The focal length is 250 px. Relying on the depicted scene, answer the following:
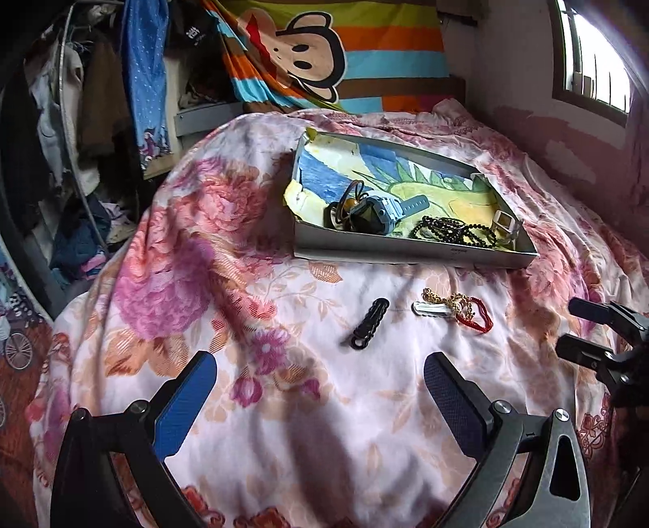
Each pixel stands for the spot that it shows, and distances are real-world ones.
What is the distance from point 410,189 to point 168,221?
352 millimetres

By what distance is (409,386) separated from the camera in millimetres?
165

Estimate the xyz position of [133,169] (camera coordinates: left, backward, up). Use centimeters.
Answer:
(76.0, -72.4, 46.0)

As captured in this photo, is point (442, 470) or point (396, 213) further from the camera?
point (396, 213)

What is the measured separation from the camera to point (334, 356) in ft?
0.577

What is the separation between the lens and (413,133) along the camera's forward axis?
968mm

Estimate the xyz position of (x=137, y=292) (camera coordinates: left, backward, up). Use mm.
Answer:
(181, -198, -9)

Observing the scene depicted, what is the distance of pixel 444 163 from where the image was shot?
399 millimetres

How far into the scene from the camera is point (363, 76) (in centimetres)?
114.3

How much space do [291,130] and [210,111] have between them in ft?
2.907

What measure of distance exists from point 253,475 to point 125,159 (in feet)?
3.816

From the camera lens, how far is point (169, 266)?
0.234 m

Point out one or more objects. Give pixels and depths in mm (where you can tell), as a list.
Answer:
- white clip (430,310): 212 mm
- blue curtain (144,73)
- grey tray (406,253): 253 mm
- black hair clip (367,323): 197 mm
- blue watch (390,209): 222 mm
- window (592,53)

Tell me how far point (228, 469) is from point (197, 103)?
58.22 inches

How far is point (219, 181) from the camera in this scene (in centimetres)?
34.8

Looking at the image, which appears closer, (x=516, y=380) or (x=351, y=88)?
(x=516, y=380)

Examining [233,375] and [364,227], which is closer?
[233,375]

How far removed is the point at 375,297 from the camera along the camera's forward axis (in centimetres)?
21.9
